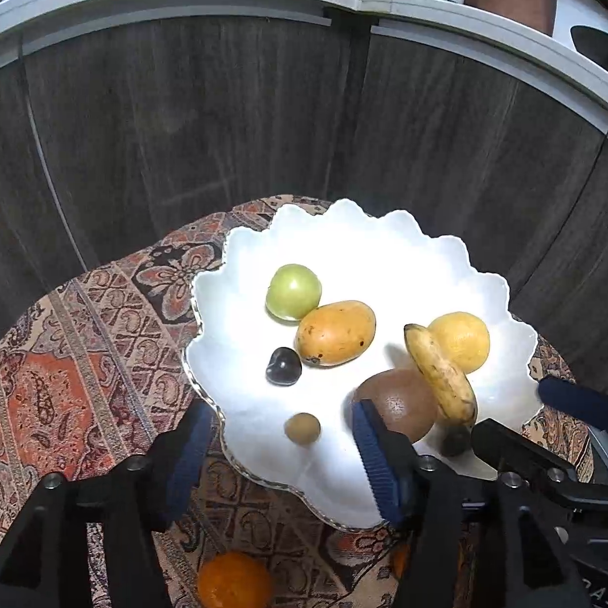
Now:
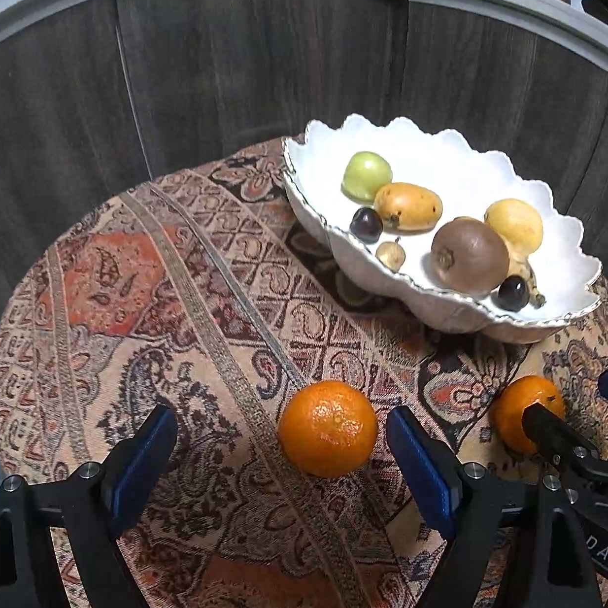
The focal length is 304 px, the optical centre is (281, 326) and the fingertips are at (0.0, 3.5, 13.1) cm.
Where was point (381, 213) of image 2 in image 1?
[301, 354]
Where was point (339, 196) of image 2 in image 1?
[263, 320]
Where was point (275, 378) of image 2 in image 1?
[194, 534]
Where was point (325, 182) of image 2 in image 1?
[244, 308]
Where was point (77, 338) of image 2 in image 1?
[30, 478]
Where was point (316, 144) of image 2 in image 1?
[235, 261]
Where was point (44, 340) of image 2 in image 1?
[3, 473]
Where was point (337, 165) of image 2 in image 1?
[261, 281]
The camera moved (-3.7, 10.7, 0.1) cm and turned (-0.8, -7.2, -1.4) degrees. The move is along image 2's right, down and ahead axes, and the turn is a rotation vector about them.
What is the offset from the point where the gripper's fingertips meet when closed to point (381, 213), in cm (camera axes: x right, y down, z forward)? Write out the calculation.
Match in image 1: (301, 354)
Lens distortion: too large to triangulate
Depth by eye ≈ 22.1 cm
Right of the camera ≈ 7.9 cm
Down from the camera ≈ -9.1 cm
Offset = (right, down, depth) − fingertips = (7.9, -9.1, 22.1) − (0.0, 3.5, 13.1) = (7.9, -12.6, 9.0) cm
Would closing now pinch that exact spot? no
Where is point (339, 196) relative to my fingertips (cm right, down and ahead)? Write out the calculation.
Match in image 1: (263, 320)
Lens distortion: too large to triangulate
Depth by eye ≈ 24.9 cm
Right of the camera ≈ 5.1 cm
Down from the camera ≈ -11.5 cm
Offset = (right, down, depth) − fingertips = (5.1, -11.5, 24.9) − (0.0, 3.5, 13.1) = (5.1, -15.0, 11.8) cm
Would closing now pinch that exact spot? no
